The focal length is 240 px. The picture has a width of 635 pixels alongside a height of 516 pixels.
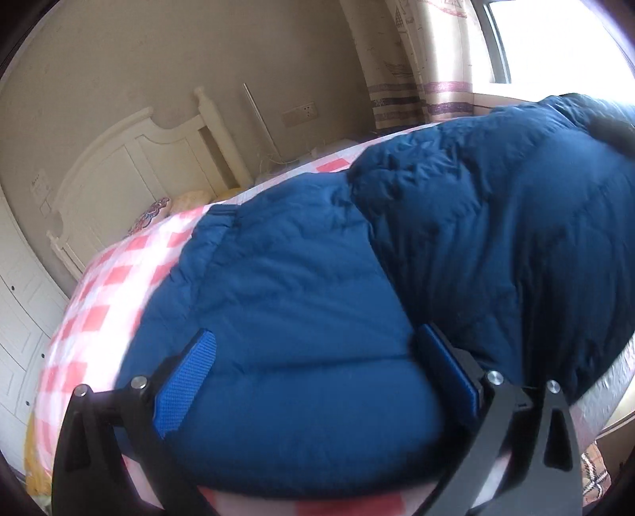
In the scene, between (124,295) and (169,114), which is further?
(169,114)

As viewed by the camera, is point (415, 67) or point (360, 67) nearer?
point (415, 67)

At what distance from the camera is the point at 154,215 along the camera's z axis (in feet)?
2.806

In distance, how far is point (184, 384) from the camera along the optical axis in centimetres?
7.6

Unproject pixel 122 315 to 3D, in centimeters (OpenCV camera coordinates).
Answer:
(-29.8, 8.3, 28.1)

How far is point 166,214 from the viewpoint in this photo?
3.005 feet

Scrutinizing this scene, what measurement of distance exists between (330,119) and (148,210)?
962 mm

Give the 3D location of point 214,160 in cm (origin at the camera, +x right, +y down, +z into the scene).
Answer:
(-49.7, -48.4, 104.5)

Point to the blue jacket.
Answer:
(397, 246)

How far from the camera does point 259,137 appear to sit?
3.485 feet

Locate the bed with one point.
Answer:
(95, 310)

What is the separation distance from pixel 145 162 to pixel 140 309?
1051 millimetres

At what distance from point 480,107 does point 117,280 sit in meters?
0.903

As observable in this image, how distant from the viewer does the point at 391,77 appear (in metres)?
0.716

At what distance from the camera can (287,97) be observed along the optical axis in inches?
38.52

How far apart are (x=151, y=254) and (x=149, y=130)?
0.918 m

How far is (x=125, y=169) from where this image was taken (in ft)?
3.044

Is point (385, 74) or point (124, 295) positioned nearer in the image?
point (124, 295)

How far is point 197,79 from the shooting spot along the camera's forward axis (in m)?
0.818
